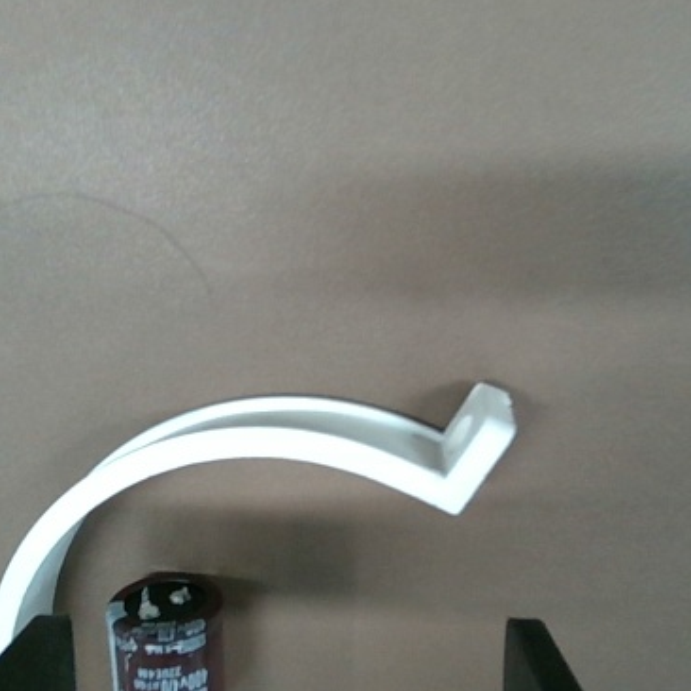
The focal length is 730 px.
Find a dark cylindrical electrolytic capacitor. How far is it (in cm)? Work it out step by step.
Position in the image: (167, 676)
Opposite edges: (114, 680), (223, 676)
Span in the image = sqrt((223 - 114)^2 + (680 - 676)^2) = 109 px
Real span: about 2.8 cm
Depth = focal length * real span / span in the image = 730 * 2.8 / 109 = 18.8 cm
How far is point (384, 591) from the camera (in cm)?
20.3
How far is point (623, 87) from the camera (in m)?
0.166
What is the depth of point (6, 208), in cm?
18.5
